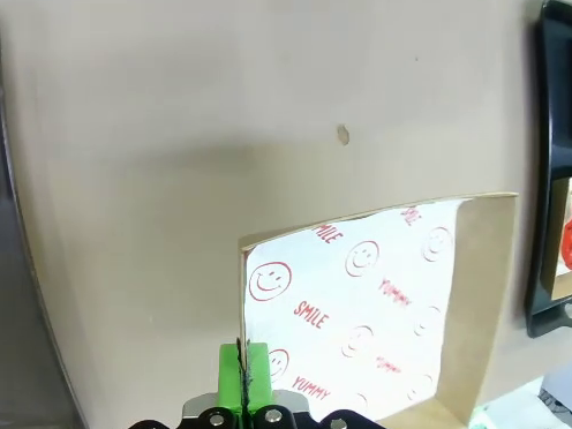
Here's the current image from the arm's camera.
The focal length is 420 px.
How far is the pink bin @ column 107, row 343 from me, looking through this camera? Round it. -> I can't find the pink bin in this picture.
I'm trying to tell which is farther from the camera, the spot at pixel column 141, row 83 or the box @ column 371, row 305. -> Between the spot at pixel column 141, row 83 and the box @ column 371, row 305, the greater distance from the camera belongs to the spot at pixel column 141, row 83.
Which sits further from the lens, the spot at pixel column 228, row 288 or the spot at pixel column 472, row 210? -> Depth comparison of the spot at pixel column 472, row 210 and the spot at pixel column 228, row 288: the farther is the spot at pixel column 228, row 288.
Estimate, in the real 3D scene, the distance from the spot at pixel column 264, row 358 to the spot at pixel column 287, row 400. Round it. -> The estimated distance from the spot at pixel column 287, row 400 to the spot at pixel column 264, row 358 is 2 centimeters.
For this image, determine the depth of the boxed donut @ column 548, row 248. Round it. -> This image doesn't seem to have a boxed donut in it.
